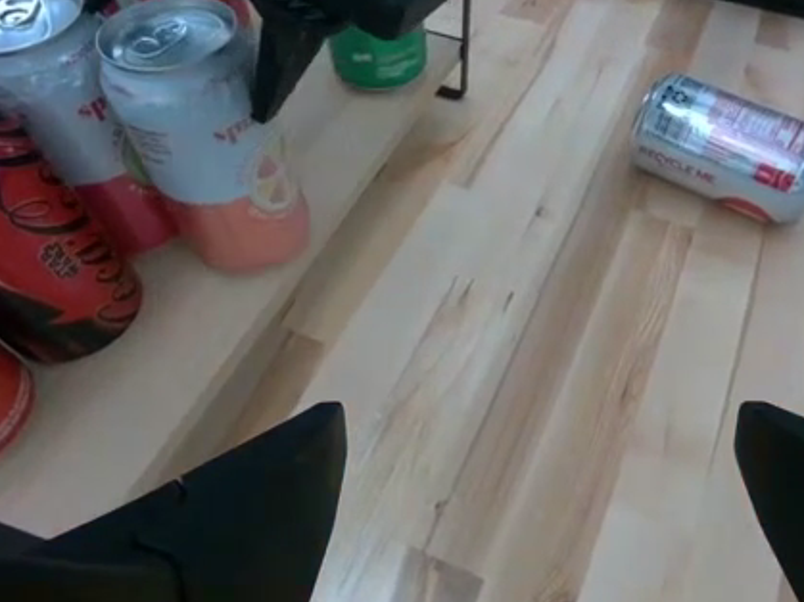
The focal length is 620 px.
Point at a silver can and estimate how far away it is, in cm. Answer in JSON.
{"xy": [737, 152], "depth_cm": 38.9}
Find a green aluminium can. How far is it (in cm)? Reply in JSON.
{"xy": [378, 66], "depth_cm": 39.6}
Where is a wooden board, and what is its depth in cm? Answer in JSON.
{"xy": [123, 401], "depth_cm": 28.7}
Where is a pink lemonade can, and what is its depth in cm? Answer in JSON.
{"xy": [175, 45], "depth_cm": 24.3}
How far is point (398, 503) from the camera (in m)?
0.314
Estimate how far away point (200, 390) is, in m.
0.295
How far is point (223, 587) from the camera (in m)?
0.067
